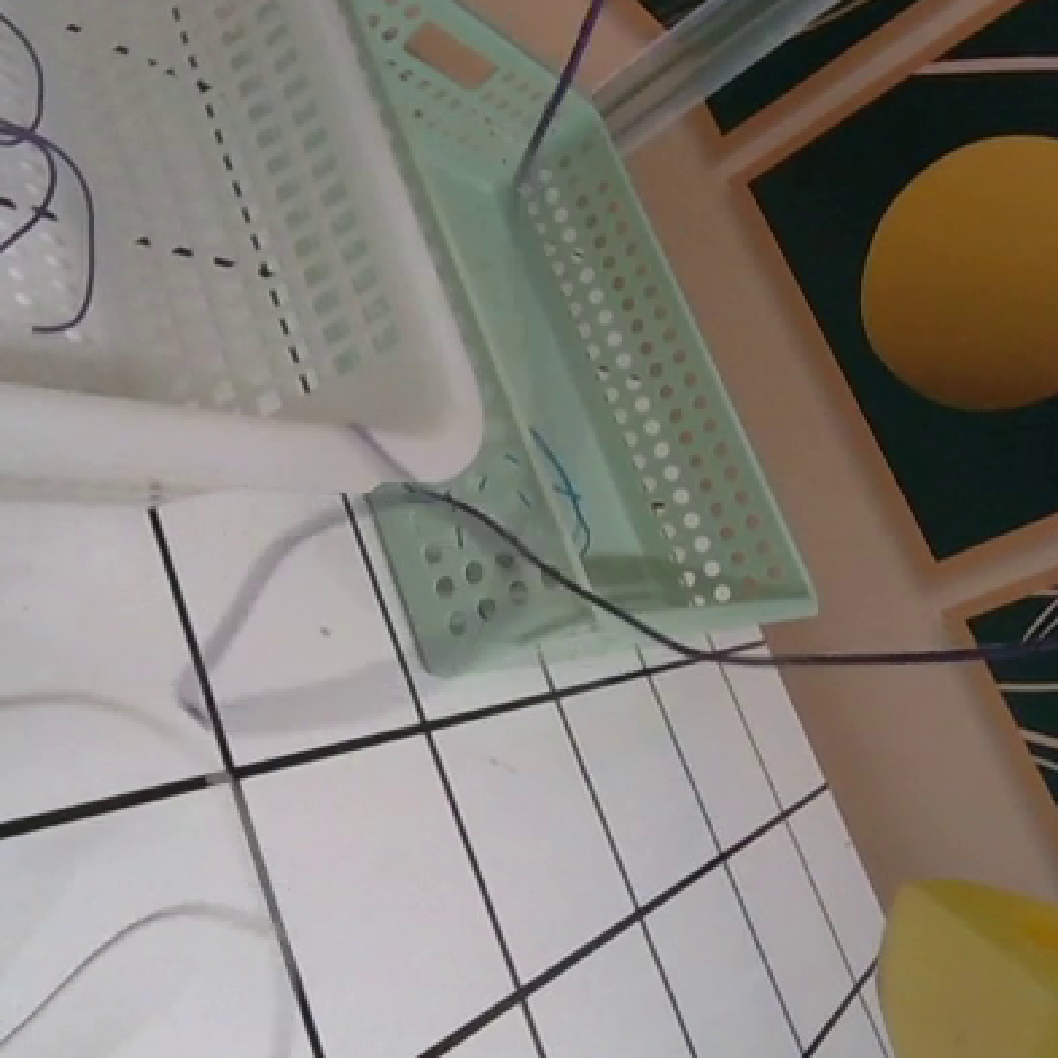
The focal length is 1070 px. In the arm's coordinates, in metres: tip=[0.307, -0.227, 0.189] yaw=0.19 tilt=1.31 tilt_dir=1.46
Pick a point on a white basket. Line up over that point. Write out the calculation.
White basket: pixel (135, 4)
Spot straight below the gripper: left of the picture
Offset right in the picture ≈ -0.018 m, ignoring height (the point only appears right of the landing spot because of the viewpoint)
Offset up in the picture ≈ 0.366 m
Picture right, in the arm's axes = (cos(yaw), sin(yaw)) = (cos(0.19), sin(0.19)) = (0.982, 0.189)
Picture up, in the arm's axes = (-sin(yaw), cos(yaw)) = (-0.189, 0.982)
Move = offset right × picture right + offset up × picture up = -0.018 × (0.982, 0.189) + 0.366 × (-0.189, 0.982) = (-0.087, 0.356) m
Target = tip + move = (0.307, -0.227) + (-0.087, 0.356) = (0.220, 0.129) m
Distance to move = √((-0.087)² + 0.356²) = 0.366 m
Lined up before moving (within 0.02 m)? 0.366 ≥ 0.02, so no
